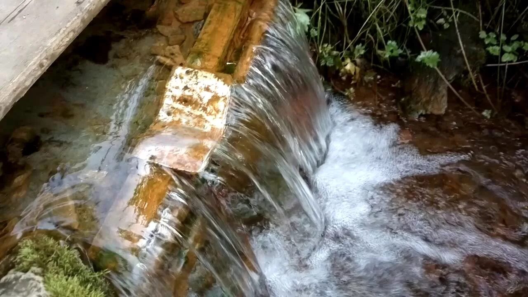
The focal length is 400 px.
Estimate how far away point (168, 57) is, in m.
2.035
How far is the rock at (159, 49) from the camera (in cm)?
208.8
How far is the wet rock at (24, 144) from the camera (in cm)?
178.0
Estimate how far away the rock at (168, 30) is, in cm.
214.1
